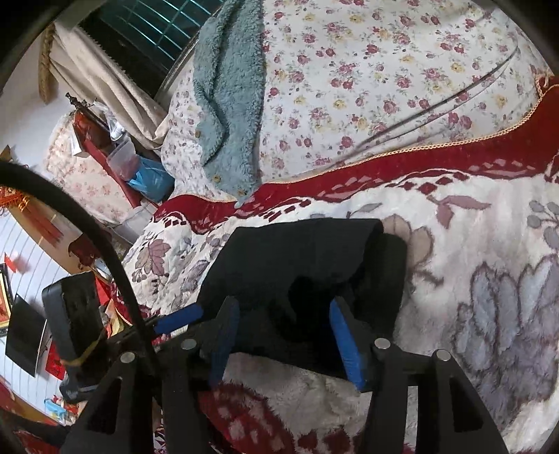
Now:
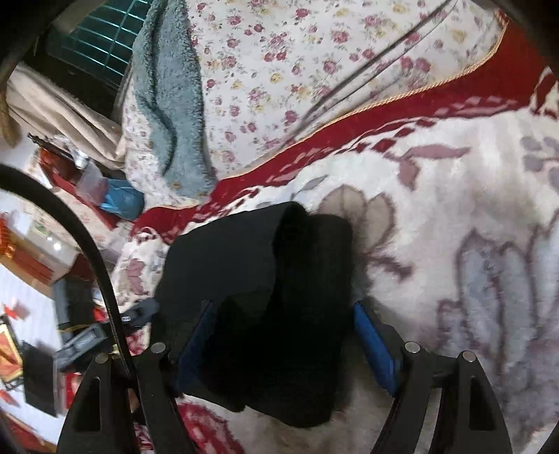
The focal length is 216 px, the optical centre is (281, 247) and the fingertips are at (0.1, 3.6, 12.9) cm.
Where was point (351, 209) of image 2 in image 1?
[401, 234]
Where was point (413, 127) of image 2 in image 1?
[451, 178]
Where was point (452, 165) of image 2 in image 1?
[476, 215]
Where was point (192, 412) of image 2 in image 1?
[222, 392]
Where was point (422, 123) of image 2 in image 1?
[459, 176]
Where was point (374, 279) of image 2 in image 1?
[417, 285]
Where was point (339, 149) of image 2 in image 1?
[389, 183]
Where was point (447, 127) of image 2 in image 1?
[476, 183]
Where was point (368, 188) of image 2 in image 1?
[414, 221]
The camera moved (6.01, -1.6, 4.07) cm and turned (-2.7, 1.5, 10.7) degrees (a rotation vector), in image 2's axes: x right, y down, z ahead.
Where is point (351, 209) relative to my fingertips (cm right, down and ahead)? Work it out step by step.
In image 1: (401, 234)
Lens distortion: too large to triangulate
Estimated depth ≈ 16.7 cm
Right of the camera ≈ 5.7 cm
Down from the camera ≈ -3.2 cm
Offset = (right, down, depth) - fingertips = (5.7, -3.2, 16.7) - (0.1, 3.6, 12.9) = (5.6, -6.8, 3.8) cm
If I closed now, would that point be between the fingertips? no
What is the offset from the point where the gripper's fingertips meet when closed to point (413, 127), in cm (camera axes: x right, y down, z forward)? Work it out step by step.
In image 1: (451, 178)
Lens distortion: too large to triangulate
Estimated depth ≈ 16.9 cm
Right of the camera ≈ 13.9 cm
Down from the camera ≈ -12.7 cm
Offset = (right, down, depth) - fingertips = (13.9, -12.7, 16.9) - (0.1, 3.6, 12.9) = (13.8, -16.3, 4.0) cm
If I closed now, would that point be between the fingertips? no
